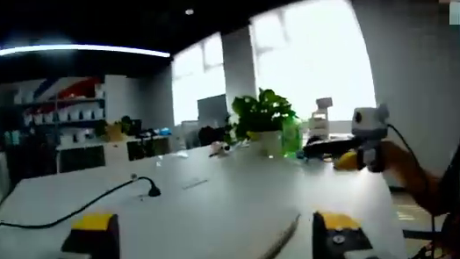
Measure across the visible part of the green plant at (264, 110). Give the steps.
Physical size ≈ 29.3 cm
Opposite edges: (239, 117), (290, 104)
Size in pixels = √((290 - 239)² + (117 - 104)²) = 53 px
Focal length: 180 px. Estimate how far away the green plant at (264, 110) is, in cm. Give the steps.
Distance = focal length · physical size / size in pixels = 180 · 29.3 / 53 = 99.5 cm
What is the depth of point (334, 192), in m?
0.391
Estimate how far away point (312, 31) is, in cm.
205.6
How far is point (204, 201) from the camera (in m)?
0.440
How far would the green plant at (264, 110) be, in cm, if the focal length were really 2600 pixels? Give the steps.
Distance = focal length · physical size / size in pixels = 2600 · 29.3 / 53 = 1437.4 cm
